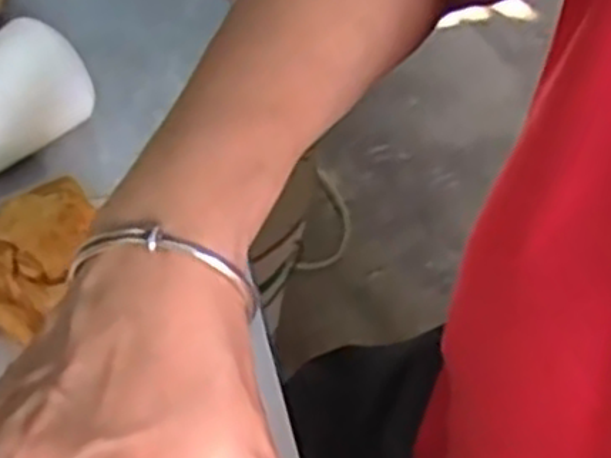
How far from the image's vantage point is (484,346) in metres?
0.27

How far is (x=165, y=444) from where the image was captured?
240 millimetres

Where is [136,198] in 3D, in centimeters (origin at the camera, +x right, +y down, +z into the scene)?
(-5.1, -0.9, 27.4)

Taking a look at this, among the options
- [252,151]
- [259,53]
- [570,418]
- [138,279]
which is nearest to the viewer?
[570,418]

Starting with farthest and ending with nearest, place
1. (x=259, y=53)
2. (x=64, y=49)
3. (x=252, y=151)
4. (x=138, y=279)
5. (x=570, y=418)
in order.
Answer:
(x=64, y=49), (x=259, y=53), (x=252, y=151), (x=138, y=279), (x=570, y=418)

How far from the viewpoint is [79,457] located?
23.2 centimetres

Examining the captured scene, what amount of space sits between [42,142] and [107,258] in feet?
0.88

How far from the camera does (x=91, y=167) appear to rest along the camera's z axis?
0.53 metres

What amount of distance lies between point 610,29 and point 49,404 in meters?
0.18

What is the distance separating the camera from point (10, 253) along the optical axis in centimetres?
41.9

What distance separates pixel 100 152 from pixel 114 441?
327mm

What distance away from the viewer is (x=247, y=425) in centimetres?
26.0

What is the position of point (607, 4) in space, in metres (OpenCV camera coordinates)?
(0.082, -0.061, 0.252)

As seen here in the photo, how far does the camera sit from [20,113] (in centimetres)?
49.4

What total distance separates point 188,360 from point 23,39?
0.31 metres

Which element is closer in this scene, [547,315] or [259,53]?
[547,315]

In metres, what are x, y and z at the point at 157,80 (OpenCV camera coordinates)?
(-0.094, -0.094, 0.577)

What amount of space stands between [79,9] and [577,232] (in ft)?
1.57

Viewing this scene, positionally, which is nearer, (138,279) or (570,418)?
(570,418)

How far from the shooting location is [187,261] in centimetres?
26.1

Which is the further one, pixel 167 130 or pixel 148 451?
pixel 167 130

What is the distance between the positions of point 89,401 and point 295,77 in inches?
5.01

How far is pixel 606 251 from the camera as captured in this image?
0.760ft
